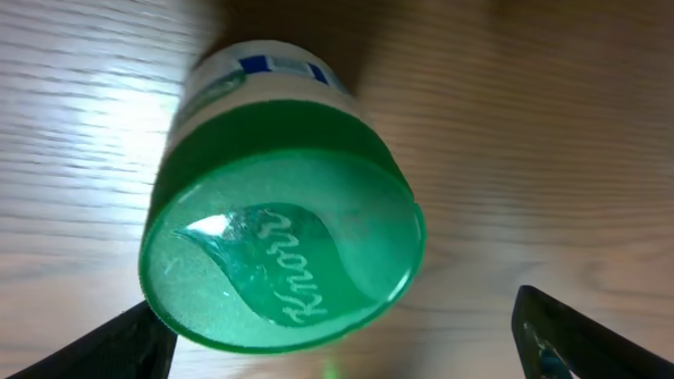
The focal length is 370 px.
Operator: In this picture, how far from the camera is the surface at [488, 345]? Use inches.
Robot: 12in
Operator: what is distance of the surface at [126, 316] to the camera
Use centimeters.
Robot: 8cm
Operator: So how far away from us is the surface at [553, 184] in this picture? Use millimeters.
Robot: 215mm
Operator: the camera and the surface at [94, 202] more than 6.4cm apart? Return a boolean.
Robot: true
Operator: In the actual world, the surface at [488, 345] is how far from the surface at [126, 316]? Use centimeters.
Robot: 31cm
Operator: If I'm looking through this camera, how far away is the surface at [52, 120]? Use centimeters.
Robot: 13cm
